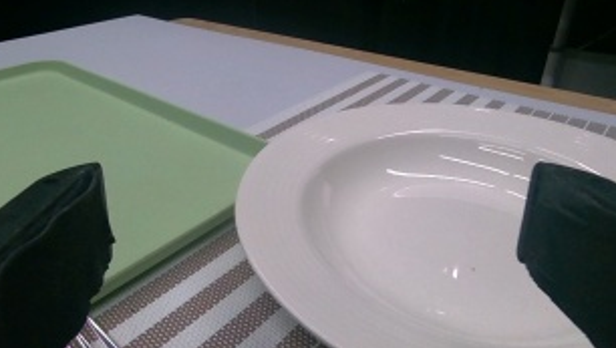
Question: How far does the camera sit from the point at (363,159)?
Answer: I'd estimate 26 cm.

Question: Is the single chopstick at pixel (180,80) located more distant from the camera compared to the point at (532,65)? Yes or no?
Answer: I'd need a view that shows the single chopstick, and this one doesn't.

